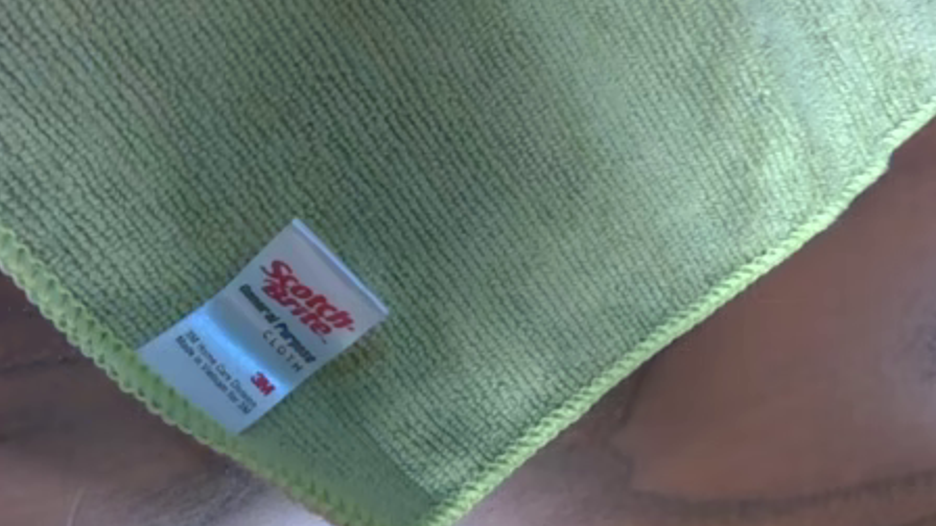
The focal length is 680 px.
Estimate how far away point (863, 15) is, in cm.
14.1
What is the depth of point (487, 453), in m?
0.12
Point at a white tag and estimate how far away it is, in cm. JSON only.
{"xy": [291, 314], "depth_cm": 10.8}
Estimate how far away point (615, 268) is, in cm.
13.1
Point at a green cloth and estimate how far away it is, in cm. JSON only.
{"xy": [565, 132], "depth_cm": 12.5}
